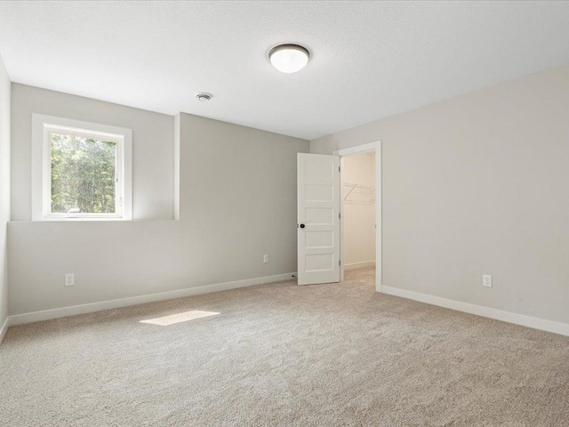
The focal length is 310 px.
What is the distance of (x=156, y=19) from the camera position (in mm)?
2131

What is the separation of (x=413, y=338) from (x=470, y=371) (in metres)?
0.59

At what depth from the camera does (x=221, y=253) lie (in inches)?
175

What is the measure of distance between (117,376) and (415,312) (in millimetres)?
2879

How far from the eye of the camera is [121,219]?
380 centimetres

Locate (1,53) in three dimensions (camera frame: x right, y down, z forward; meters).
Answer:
(-2.40, -1.35, 2.59)

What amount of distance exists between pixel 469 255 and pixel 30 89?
16.6 feet

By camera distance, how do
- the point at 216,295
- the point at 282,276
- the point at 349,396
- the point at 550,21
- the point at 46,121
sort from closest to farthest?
the point at 349,396 → the point at 550,21 → the point at 46,121 → the point at 216,295 → the point at 282,276

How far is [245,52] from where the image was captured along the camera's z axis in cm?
256

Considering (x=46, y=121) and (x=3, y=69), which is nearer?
(x=3, y=69)

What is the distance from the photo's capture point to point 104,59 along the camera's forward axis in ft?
8.73

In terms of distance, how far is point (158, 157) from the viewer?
4.09m

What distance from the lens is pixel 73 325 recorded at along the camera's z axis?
9.87 feet

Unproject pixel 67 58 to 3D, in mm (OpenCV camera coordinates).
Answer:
(-1891, -1350, 2656)

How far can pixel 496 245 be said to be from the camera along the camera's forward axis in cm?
317

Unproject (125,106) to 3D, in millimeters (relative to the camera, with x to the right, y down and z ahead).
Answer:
(-1985, -1340, 3818)

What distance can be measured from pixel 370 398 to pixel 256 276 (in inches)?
125

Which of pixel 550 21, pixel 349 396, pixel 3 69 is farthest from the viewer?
pixel 3 69

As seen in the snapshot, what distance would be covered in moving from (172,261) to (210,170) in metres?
1.35

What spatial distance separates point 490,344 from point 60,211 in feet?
14.7

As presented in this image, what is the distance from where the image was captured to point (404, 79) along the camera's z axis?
306 centimetres

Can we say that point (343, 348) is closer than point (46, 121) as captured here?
Yes

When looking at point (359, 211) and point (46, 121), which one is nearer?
point (46, 121)
